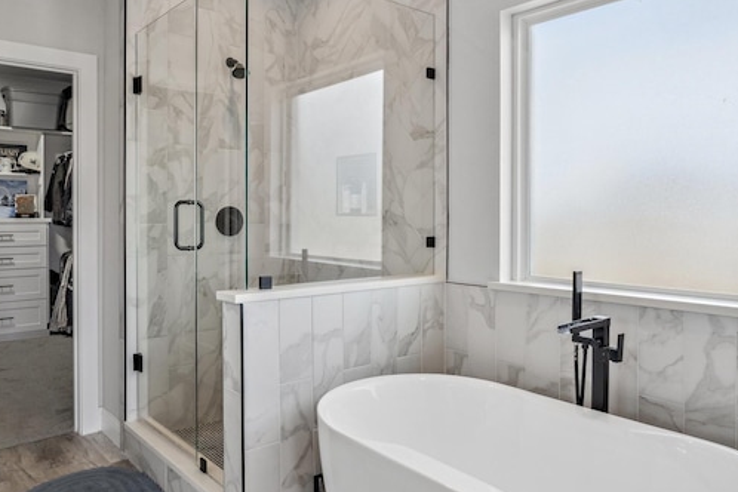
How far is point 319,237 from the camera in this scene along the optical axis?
2.41m

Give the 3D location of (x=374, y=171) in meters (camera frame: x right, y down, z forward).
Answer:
(0.02, -0.33, 2.56)

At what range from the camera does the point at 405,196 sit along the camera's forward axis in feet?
8.70

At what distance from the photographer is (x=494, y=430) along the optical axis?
6.90ft

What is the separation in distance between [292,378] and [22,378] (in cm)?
322

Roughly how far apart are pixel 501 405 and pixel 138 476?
1757 mm

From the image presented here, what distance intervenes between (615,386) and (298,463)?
3.75 ft

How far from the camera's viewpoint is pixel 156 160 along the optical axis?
2.89 m

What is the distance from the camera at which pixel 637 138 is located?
208 centimetres

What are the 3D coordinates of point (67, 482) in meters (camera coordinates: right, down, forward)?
(-1.37, 1.07, 2.72)

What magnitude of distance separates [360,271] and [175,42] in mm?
1371

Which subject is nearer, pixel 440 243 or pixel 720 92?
pixel 720 92

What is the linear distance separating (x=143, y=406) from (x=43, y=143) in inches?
145

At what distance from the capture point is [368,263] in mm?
2524

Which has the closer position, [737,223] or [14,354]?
[737,223]

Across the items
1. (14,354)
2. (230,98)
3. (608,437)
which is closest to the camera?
(608,437)

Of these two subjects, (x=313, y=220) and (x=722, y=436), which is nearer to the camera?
(x=722, y=436)

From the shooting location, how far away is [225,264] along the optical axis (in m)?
2.38

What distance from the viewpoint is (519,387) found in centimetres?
236

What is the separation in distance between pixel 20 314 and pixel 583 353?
206 inches

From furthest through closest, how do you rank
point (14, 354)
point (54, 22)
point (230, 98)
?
point (14, 354) > point (54, 22) > point (230, 98)

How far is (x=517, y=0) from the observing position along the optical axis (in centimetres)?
231

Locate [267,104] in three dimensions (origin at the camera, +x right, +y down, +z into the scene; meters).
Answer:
(-0.39, -0.55, 2.27)
